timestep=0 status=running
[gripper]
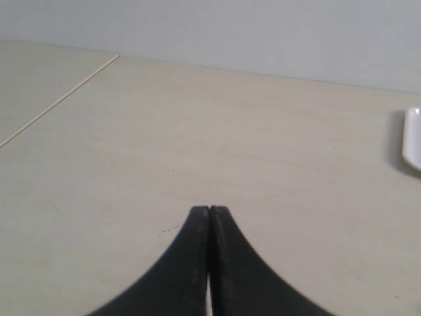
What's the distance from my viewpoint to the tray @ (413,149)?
47.0cm

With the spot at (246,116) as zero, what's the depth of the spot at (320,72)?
11.3cm

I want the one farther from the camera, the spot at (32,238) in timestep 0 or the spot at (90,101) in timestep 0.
The spot at (90,101) in timestep 0

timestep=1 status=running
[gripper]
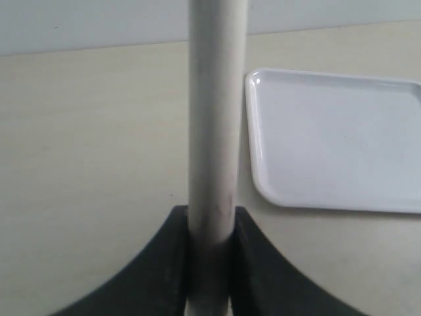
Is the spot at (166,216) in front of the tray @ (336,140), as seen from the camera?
Yes

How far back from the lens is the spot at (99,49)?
42.6cm

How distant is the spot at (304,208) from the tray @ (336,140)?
10.2cm

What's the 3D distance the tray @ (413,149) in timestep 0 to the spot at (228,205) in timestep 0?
29.6cm

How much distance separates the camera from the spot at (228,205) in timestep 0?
36.8cm

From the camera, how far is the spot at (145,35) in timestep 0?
68.1cm

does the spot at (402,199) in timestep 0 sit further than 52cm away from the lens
No

